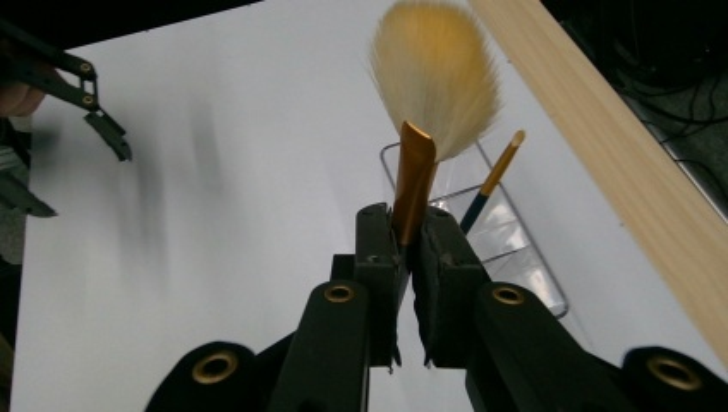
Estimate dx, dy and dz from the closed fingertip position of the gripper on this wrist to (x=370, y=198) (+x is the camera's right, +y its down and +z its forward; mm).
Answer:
(-3, -14, 227)

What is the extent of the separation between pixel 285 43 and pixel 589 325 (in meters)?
0.411

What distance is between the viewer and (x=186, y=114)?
0.394 metres

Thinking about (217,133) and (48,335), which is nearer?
(48,335)

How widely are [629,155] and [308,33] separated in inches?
14.63

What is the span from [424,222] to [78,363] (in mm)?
333

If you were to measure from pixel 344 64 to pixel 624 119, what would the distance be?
306mm

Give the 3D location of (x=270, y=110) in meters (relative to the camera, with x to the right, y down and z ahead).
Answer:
(-0.098, -0.100, 0.390)

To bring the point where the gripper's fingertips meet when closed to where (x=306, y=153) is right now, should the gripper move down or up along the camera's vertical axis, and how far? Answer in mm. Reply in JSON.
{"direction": "up", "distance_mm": 58}

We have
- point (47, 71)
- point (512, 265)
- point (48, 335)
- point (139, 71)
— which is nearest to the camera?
point (512, 265)

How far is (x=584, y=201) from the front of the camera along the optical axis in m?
0.329

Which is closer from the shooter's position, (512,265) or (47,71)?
(512,265)

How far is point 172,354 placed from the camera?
28.9cm

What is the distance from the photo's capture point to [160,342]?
0.294m

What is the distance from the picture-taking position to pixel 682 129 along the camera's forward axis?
4.167 feet

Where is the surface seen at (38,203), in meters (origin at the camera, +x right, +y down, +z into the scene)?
(-0.221, -0.002, 0.251)

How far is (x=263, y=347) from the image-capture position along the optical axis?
28.7cm

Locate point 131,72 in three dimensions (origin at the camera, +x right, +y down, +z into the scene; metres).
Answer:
(-0.264, -0.152, 0.421)

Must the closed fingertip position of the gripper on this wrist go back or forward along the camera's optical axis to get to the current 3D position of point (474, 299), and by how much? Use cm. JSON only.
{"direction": "back", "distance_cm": 3.8}

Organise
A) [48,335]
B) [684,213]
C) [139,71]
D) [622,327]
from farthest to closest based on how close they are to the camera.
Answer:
[139,71] → [684,213] → [48,335] → [622,327]

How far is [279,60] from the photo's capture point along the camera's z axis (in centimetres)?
41.9

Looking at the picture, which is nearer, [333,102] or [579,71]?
[333,102]

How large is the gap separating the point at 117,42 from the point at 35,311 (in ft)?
1.021

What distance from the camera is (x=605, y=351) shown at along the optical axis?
0.904ft

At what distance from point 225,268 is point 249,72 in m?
0.224

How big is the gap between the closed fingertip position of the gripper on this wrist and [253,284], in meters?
0.230

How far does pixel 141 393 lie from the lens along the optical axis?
0.913 feet
